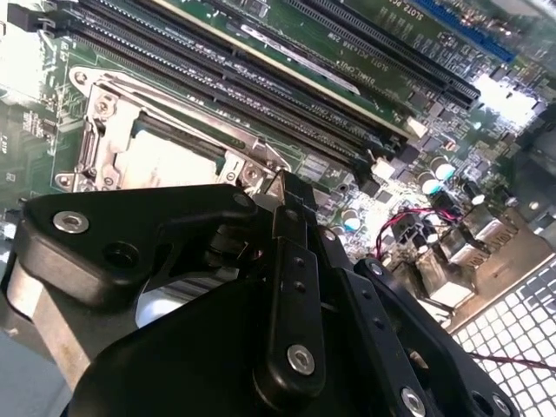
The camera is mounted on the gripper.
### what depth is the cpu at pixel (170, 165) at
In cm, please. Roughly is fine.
around 16 cm

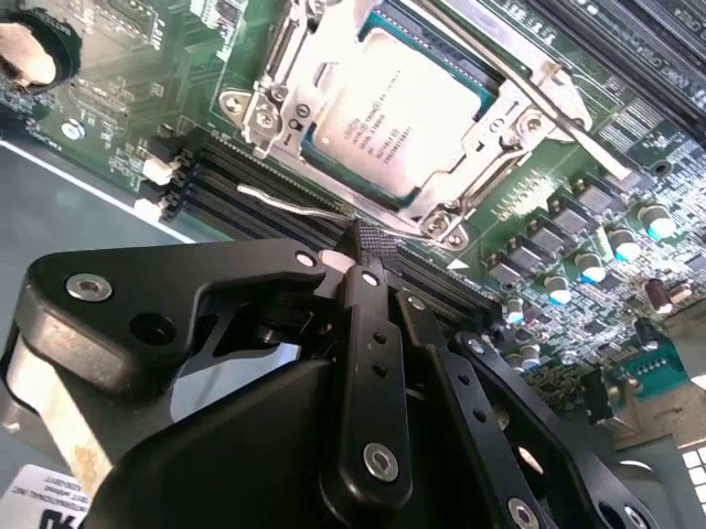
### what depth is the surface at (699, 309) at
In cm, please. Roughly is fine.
around 16 cm

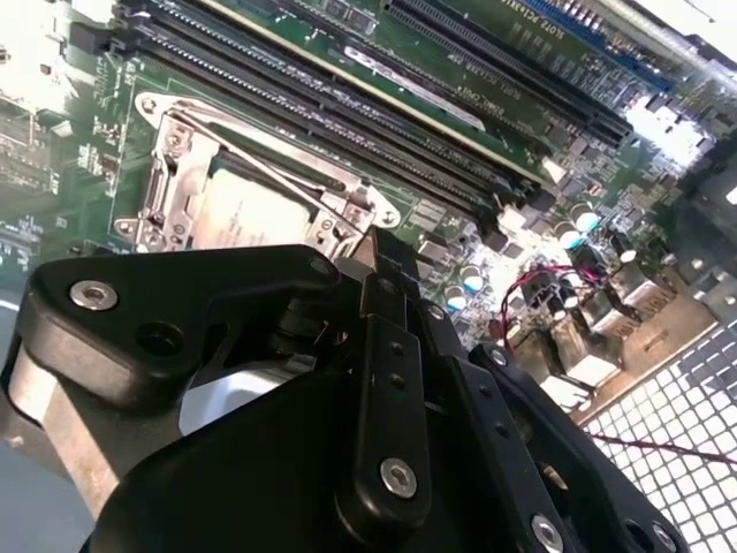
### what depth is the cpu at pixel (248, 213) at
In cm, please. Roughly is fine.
around 17 cm

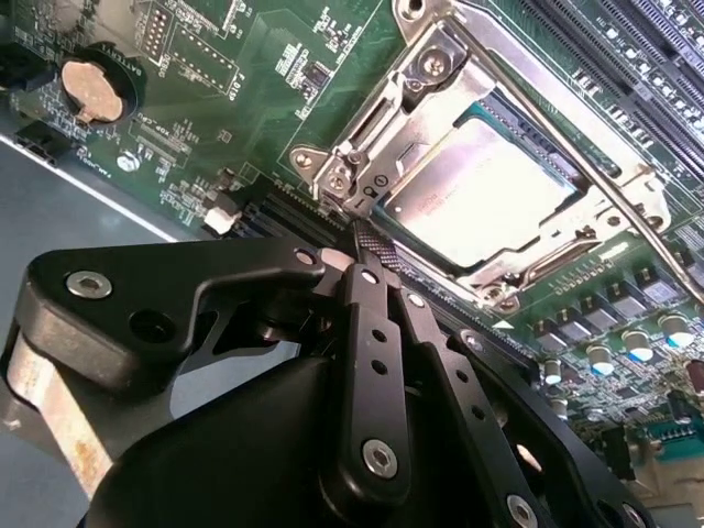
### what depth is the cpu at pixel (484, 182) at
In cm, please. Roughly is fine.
around 12 cm

